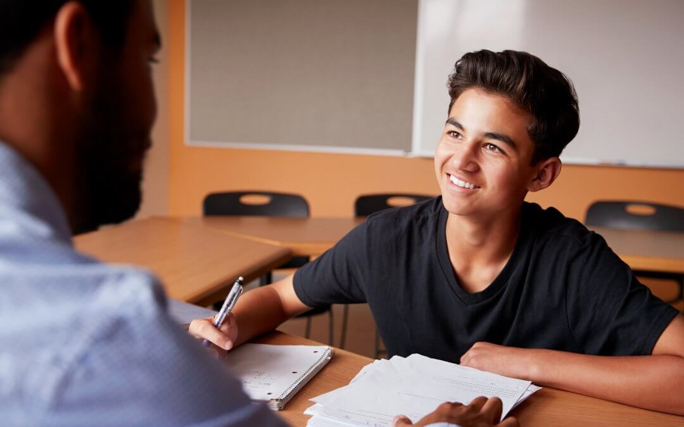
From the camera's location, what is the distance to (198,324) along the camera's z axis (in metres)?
1.20

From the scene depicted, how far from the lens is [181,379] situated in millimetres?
448

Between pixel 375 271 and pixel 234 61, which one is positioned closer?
pixel 375 271

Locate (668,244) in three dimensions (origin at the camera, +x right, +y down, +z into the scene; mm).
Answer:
(1252, 119, 2506)

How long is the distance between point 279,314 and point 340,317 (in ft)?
8.14

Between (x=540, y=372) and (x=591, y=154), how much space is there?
3.06 m

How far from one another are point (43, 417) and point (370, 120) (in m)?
3.92

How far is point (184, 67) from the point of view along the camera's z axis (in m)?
4.54

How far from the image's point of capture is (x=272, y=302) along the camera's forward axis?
140cm

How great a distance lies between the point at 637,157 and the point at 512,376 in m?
3.10

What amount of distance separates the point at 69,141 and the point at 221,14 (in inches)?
163

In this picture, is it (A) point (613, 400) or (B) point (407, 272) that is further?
(B) point (407, 272)

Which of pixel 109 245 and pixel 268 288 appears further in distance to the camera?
pixel 109 245

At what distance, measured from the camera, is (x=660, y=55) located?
369 centimetres

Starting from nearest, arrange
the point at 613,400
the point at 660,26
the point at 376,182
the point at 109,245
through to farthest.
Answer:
the point at 613,400
the point at 109,245
the point at 660,26
the point at 376,182

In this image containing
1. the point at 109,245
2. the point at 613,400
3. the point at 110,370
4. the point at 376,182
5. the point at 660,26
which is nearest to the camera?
the point at 110,370

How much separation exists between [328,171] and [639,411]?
11.2 ft

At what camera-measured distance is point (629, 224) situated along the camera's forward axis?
2961mm

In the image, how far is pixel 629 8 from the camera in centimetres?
369

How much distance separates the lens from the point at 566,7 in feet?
12.4

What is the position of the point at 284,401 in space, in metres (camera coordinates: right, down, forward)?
(-0.09, 0.30, 1.04)

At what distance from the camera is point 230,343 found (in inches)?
47.1

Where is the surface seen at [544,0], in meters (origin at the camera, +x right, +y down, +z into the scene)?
(1.18, -1.24, 3.81)
